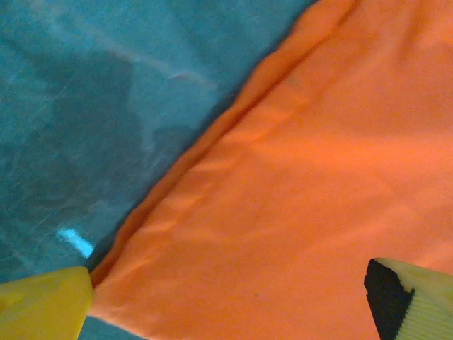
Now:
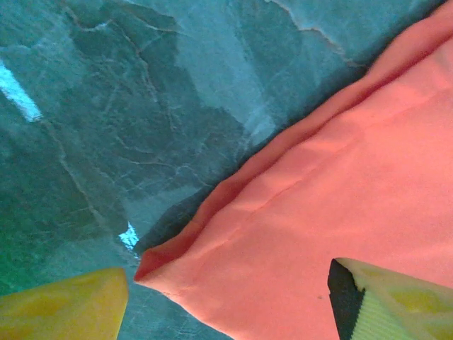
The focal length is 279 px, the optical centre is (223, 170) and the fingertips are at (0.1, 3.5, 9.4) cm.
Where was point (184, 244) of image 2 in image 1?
[105, 271]
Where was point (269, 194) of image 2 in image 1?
[176, 214]
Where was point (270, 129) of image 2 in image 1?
[167, 159]
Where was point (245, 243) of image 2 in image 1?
[165, 260]
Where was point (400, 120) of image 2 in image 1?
[272, 134]
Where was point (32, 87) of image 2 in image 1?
out of view
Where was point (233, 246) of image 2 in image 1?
[153, 264]
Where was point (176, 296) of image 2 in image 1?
[108, 318]
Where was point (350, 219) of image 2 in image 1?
[261, 223]
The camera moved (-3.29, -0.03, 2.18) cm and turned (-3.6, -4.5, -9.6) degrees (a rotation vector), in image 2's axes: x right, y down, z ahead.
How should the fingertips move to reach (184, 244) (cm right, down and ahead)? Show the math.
In image 1: (105, 271)
Lens distortion: small
Corrected for the turn = (105, 271) rotated by (3.6, 4.5, 9.6) degrees = (119, 231)
Shift in x = 119 - 184 = -65 px
Pixels from centre = 119 - 223 = -104 px
Depth = (focal length × move right - pixels from centre × move ahead) / shift = (279 × (-3.29) - (-104) × 2.18) / (-65) = (-917.91 - (-226.72)) / (-65) = -691.19 / (-65) = 10.6 cm
Right of the camera = (x - centre x) × depth / focal length = (184 - 223) × 10.6 / 279 = -1.5 cm
Down from the camera = (y - centre y) × depth / focal length = (244 - 170) × 10.6 / 279 = 2.8 cm
From the fingertips = (right, down, depth) - fingertips = (-1.5, 2.8, 10.6) - (0.1, 3.5, 9.4) = (-1.6, -0.7, 1.2) cm
Would closing now pinch that exact spot? maybe
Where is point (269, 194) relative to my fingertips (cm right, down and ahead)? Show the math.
In image 1: (176, 214)
Lens distortion: small
Corrected for the turn = (176, 214) rotated by (3.6, 4.5, 9.6) degrees = (193, 189)
Shift in x = 193 - 269 = -76 px
Pixels from centre = 193 - 223 = -30 px
Depth = (focal length × move right - pixels from centre × move ahead) / shift = (279 × (-3.29) - (-30) × 2.18) / (-76) = (-917.91 - (-65.4)) / (-76) = -852.51 / (-76) = 11.2 cm
Right of the camera = (x - centre x) × depth / focal length = (269 - 223) × 11.2 / 279 = 1.8 cm
Down from the camera = (y - centre y) × depth / focal length = (194 - 170) × 11.2 / 279 = 1.0 cm
From the fingertips = (right, down, depth) - fingertips = (1.8, 1.0, 11.2) - (0.1, 3.5, 9.4) = (1.7, -2.5, 1.8) cm
Would closing now pinch that exact spot? no
